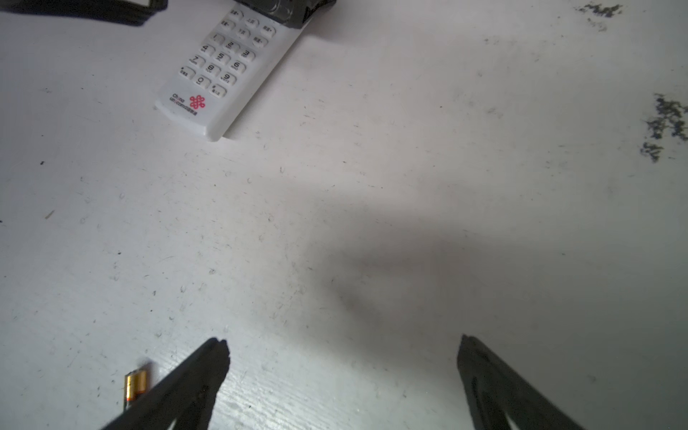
<question>What is the lateral distance, with direction, from the gripper tips to the white remote control?</question>
<answer>left: 0.085 metres</answer>
<question>How far must I push the gripper forward so the fingertips line up with the white remote control?</question>
<answer>0.131 metres</answer>
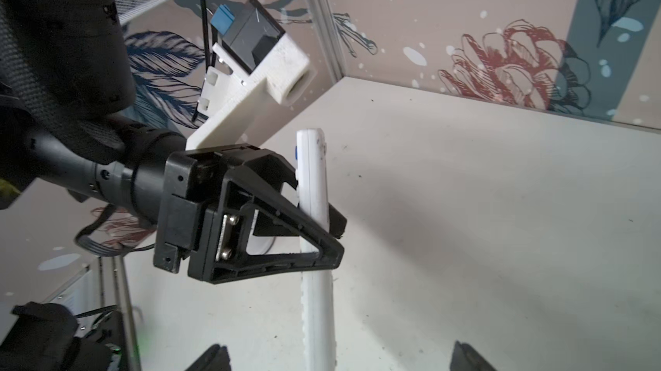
<question>What is the lateral distance, with direction, from the gripper tips to the white remote control?</question>
<answer>left: 0.013 metres</answer>
<question>How far must I push the gripper forward so the fingertips line up with the white remote control?</question>
<answer>0.066 metres</answer>
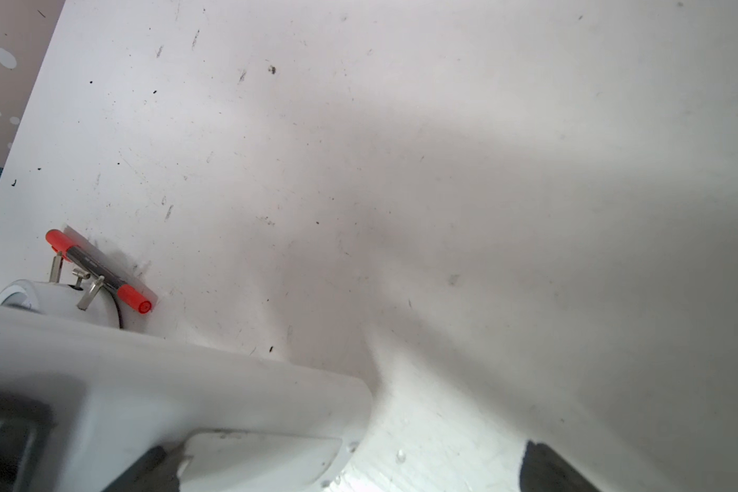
<question>What is the lateral distance, with direction, from the gripper tips to the red marker?</question>
<answer>left: 0.220 metres</answer>
<question>How far must I push the gripper forward so the fingertips line up with the red marker?</question>
<answer>0.190 metres</answer>
